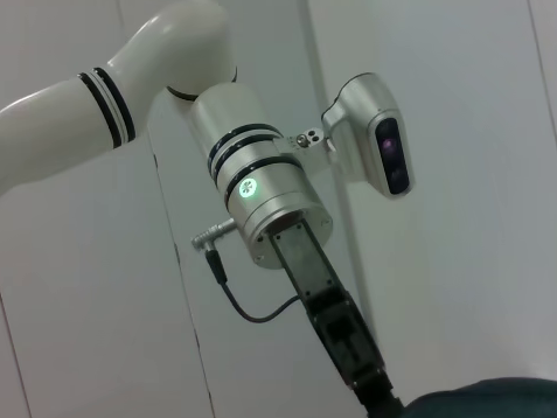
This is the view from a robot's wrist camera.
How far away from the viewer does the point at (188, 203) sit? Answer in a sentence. It's about 1.45 m away.
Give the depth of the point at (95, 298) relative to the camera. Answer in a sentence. I'd estimate 1.44 m.
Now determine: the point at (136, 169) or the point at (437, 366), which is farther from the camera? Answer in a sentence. It's the point at (136, 169).
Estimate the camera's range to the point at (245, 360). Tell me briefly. About 1.46 m.
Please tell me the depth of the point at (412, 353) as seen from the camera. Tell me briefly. 1.23 m.
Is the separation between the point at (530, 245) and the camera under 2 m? Yes.
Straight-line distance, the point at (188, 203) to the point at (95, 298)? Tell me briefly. Estimated: 0.27 m.
